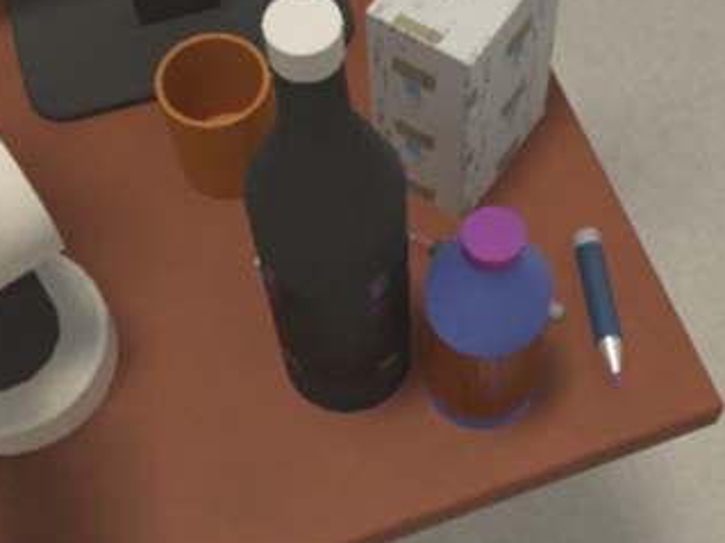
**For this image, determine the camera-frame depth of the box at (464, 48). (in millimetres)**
approximately 671 mm

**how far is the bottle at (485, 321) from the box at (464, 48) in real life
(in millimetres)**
approximately 145 mm

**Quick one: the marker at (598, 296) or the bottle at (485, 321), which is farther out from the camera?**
the marker

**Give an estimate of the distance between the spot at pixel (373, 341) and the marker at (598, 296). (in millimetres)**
approximately 159 mm

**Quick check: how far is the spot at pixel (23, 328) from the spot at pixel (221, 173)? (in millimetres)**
approximately 164 mm

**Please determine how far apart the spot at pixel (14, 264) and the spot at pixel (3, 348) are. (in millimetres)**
approximately 82 mm

